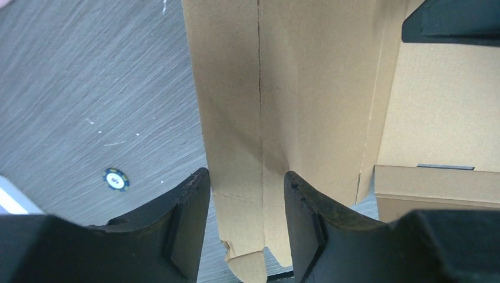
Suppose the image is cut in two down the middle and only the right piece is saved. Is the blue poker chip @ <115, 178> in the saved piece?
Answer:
No.
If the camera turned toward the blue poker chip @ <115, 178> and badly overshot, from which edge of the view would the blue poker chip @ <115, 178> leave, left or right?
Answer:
Right.
